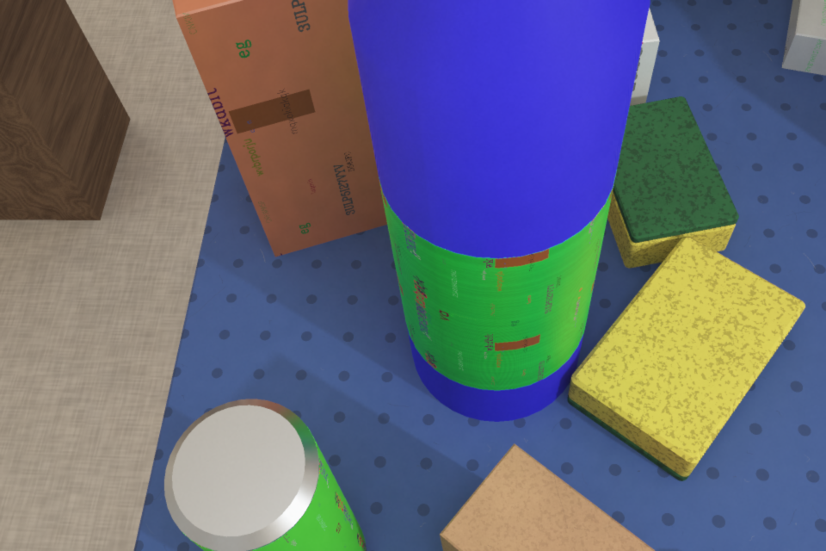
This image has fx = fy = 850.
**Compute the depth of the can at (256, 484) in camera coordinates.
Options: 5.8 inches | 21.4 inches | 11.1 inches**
11.1 inches

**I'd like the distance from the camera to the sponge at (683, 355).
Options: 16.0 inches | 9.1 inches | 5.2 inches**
16.0 inches

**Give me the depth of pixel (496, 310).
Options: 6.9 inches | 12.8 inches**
12.8 inches

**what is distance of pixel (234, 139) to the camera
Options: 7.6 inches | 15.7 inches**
15.7 inches

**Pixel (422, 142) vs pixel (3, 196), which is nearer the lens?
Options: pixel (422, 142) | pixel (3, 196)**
pixel (422, 142)

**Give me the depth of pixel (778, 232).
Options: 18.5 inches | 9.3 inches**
18.5 inches

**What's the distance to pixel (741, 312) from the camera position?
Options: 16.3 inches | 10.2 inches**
16.3 inches

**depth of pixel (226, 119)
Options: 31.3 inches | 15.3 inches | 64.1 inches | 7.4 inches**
15.3 inches

